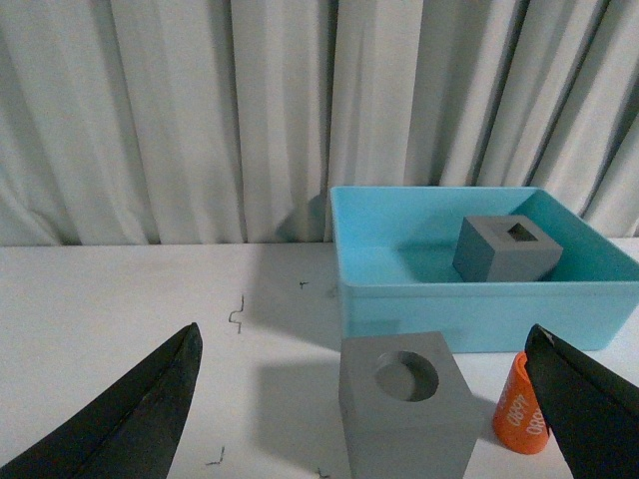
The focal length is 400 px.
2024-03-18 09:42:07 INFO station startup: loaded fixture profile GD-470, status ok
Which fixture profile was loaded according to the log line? GD-470
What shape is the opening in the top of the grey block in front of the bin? The opening is round.
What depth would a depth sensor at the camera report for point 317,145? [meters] 0.542
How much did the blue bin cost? I can't tell what the blue bin cost from the photo.
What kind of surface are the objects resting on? A white tabletop with dark marks
